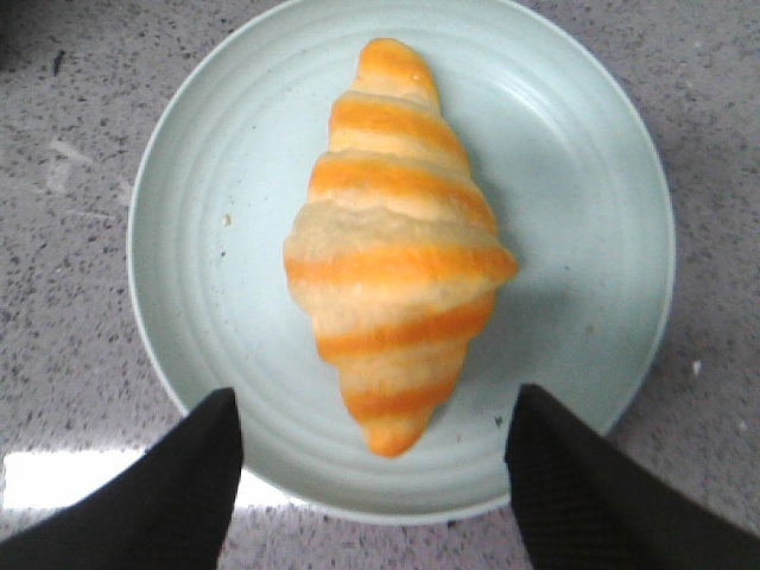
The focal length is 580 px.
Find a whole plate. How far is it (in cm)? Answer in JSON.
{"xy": [565, 165], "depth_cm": 24.2}
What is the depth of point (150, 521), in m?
0.071
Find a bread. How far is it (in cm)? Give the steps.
Position in the image: (397, 261)
Endpoints: (290, 290), (485, 202)
Apparent size = sqrt((485 - 290)^2 + (290 - 202)^2) = 214 px
True size ≈ 7.7 cm
Depth = focal length * true size / apparent size = 580 * 7.7 / 214 = 20.9 cm
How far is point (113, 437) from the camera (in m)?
0.232
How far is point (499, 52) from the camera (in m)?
0.241
